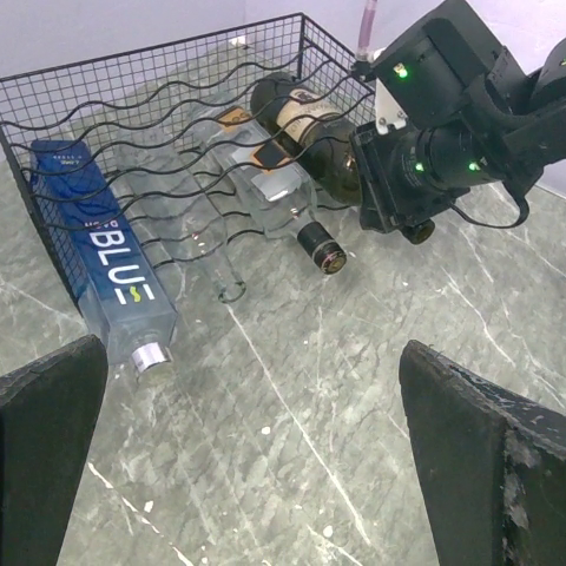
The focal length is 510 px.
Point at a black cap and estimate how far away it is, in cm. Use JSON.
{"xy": [323, 250], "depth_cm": 49.1}
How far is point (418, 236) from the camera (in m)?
0.50
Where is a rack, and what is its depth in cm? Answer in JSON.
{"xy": [91, 100], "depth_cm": 66.3}
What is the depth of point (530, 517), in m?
0.07
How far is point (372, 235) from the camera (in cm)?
59.2
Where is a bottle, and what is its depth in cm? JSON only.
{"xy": [125, 305], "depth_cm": 41.6}
